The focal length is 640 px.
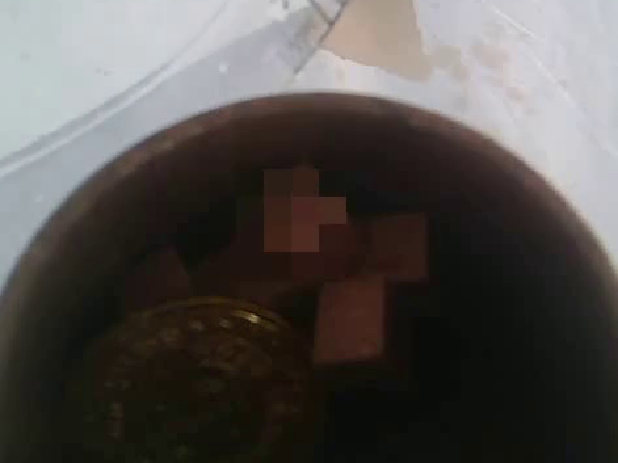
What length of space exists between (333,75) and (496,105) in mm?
143

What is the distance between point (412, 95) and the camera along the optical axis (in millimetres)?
539

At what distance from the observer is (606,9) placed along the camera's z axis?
0.604 metres

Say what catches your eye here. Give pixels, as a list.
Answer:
- stippled gold disc (202,411)
- rounded wooden cup (550,314)

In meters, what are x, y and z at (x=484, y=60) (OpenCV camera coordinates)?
(0.154, -0.149, 0.561)

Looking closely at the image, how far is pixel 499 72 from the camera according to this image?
0.561m

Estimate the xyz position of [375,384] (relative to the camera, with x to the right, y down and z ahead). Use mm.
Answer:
(9, 22, 92)

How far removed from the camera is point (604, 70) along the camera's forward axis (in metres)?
0.585

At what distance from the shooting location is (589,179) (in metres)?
0.550

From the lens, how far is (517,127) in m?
0.549

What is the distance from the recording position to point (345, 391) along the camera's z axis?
9.1 centimetres

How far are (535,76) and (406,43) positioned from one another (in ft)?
0.396

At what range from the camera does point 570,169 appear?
0.549 meters
